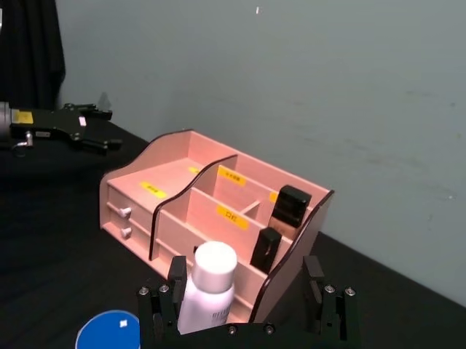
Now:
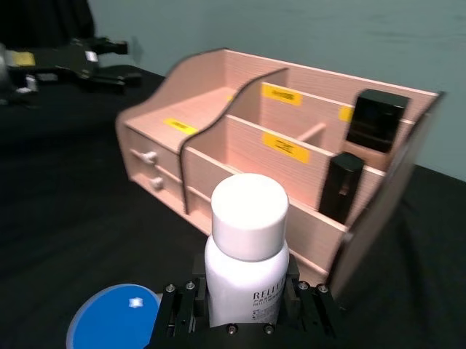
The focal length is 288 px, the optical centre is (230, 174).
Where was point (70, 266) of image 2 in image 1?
[50, 299]
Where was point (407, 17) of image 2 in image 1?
[318, 132]
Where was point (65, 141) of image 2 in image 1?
[35, 184]
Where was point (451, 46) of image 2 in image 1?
[343, 156]
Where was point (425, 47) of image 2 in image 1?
[328, 153]
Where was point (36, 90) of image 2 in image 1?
[31, 144]
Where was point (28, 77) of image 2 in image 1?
[28, 134]
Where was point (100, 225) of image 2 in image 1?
[74, 264]
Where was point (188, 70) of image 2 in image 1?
[161, 145]
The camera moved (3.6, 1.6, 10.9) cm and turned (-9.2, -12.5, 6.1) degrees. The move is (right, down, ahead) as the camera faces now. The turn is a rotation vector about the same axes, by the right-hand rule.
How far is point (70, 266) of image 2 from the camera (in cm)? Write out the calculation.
Same point in image 1: (50, 299)
Lens distortion: small
With the camera's turn undone = (50, 299) rotated by (9.2, 12.5, -6.1) degrees = (144, 251)
Shift in x = 144 − 70 = 74 px
Pixels from centre = 144 − 230 = -86 px
Depth = (focal length × move right − pixels from centre × move ahead) / shift = (288 × 3.6 − (-86) × 10.9) / 74 = (1036.8 − (-937.4)) / 74 = 1974.2 / 74 = 26.7 cm
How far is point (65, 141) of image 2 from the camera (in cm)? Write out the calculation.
Same point in image 1: (35, 184)
Lens distortion: small
With the camera's turn undone = (35, 184) rotated by (9.2, 12.5, -6.1) degrees = (115, 154)
Shift in x = 115 − 65 = 50 px
Pixels from centre = 115 − 230 = -115 px
Depth = (focal length × move right − pixels from centre × move ahead) / shift = (288 × 3.6 − (-115) × 10.9) / 50 = (1036.8 − (-1253.5)) / 50 = 2290.3 / 50 = 45.8 cm
